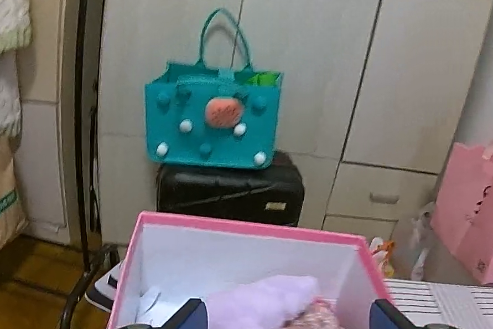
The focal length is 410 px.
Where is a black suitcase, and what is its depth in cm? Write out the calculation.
Pixel: (232, 193)
Opposite edges: (156, 175), (304, 191)
Span in the image = √((304 − 156)² + (191 − 175)²) = 149 px
Real span ≈ 35.3 cm
Depth = focal length × real span ÷ span in the image = 410 × 35.3 ÷ 149 = 97.1 cm
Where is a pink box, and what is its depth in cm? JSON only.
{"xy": [246, 230], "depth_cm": 35.5}
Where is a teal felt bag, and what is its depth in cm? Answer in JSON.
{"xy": [213, 118], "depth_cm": 85.5}
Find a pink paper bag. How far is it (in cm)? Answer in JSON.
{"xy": [481, 212], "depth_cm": 90.7}
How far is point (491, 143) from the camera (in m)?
0.95
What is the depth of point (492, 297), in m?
0.53
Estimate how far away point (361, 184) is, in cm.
125.2
